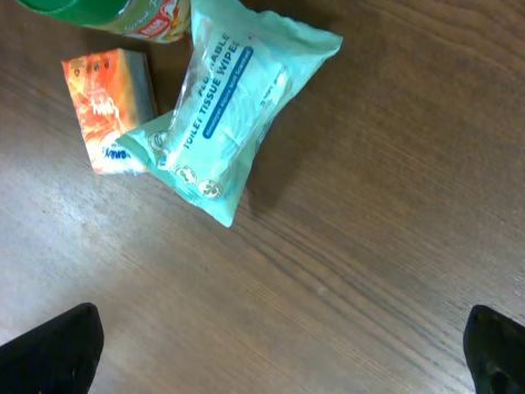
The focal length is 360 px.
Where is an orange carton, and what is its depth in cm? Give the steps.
Pixel: (106, 76)
Edge pixels: (102, 53), (127, 172)
Size in pixels = √((127 - 102)² + (172 - 53)²) = 122 px
True size ≈ 7.4 cm
Distance from the camera = focal length × true size / size in pixels = 360 × 7.4 / 122 = 21.8 cm
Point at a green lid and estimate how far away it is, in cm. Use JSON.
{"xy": [78, 10], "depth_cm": 15.3}
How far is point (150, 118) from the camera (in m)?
0.235
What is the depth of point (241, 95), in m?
0.175
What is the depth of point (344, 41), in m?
0.193
